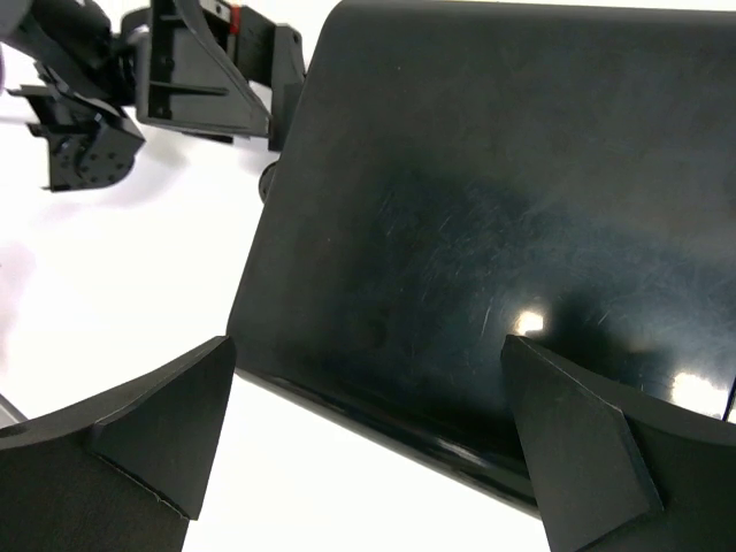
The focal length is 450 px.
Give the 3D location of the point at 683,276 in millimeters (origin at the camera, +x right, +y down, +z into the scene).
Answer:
(90, -1, 132)

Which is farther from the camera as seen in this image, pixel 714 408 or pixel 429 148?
pixel 429 148

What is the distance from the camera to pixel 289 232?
0.615 feet

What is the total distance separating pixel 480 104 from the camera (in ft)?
0.528

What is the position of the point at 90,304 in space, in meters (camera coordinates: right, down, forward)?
(-0.314, 0.025, 0.491)

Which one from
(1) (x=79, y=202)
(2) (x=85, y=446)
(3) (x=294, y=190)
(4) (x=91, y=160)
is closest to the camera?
(2) (x=85, y=446)

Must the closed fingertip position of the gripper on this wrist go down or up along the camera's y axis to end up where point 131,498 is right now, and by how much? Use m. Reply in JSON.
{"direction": "down", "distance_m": 0.019}

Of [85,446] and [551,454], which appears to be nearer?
[85,446]

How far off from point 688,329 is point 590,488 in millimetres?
66

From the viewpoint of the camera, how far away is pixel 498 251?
6.04 inches

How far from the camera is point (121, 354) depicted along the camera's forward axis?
0.466 m

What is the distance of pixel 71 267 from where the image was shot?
0.510 metres

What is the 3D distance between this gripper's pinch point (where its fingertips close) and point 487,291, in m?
0.044

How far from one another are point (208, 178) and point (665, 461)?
0.459 metres

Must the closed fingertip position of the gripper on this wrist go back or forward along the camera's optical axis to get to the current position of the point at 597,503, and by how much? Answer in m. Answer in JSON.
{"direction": "back", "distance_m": 0.059}

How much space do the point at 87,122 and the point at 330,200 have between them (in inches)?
11.00

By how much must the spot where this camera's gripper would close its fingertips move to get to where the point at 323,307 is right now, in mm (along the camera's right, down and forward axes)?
(-18, -11, 29)

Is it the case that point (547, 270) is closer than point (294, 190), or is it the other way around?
point (547, 270)

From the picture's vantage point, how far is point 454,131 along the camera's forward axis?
16.4 centimetres

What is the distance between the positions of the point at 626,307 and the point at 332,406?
106 millimetres

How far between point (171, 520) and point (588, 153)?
0.156 m

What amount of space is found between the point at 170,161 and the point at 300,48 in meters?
0.198

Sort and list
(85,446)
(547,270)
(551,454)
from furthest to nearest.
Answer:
(547,270)
(551,454)
(85,446)

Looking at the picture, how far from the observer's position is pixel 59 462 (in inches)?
2.55

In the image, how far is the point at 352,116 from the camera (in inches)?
7.13

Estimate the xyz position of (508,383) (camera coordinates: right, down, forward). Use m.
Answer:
(0.043, 0.033, 0.145)

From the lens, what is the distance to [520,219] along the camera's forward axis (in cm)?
15.2
